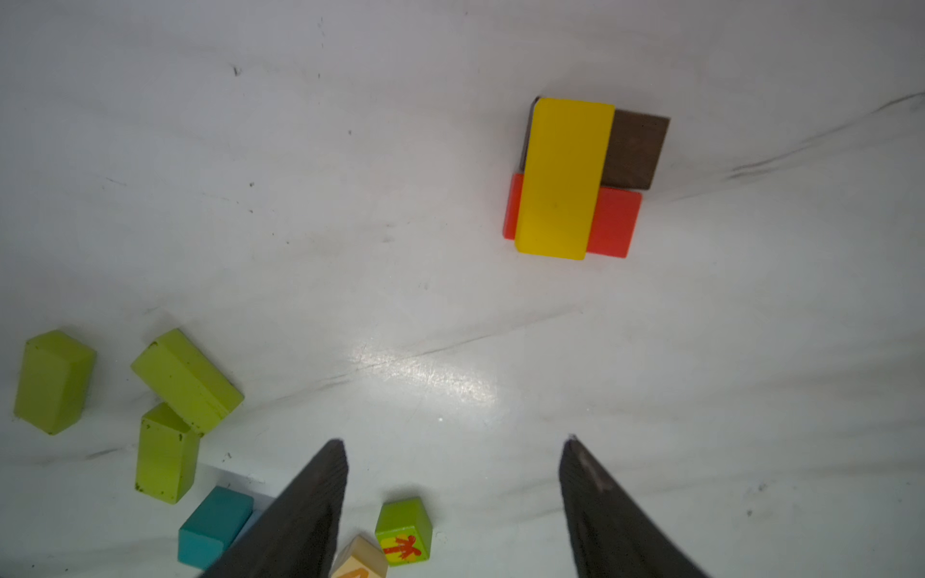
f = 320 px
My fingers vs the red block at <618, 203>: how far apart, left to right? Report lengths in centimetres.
Roughly 8.0 cm to the right.
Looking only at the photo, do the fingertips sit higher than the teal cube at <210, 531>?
Yes.
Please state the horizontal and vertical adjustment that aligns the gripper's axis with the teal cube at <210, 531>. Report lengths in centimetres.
To line the gripper up with the teal cube at <210, 531> in its own frame, it should move 15.5 cm to the left and 14.7 cm down.
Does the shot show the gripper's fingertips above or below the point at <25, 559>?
The gripper's fingertips appear above the point at <25, 559> in the shot.
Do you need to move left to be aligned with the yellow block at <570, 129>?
No.
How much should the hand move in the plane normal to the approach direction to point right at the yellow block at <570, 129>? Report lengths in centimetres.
Aligning the claw with the yellow block at <570, 129> in the gripper frame takes 5.1 cm to the right and 7.8 cm up.
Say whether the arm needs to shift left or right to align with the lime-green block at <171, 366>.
The answer is left.
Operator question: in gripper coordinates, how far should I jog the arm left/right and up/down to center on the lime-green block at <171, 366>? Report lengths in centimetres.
Aligning the claw with the lime-green block at <171, 366> in the gripper's frame takes 16.7 cm to the left and 4.7 cm down.
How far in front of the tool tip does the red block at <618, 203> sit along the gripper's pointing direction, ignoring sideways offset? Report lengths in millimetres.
86 mm along the approach axis.
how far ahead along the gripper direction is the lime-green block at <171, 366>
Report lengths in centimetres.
9.1 cm ahead.
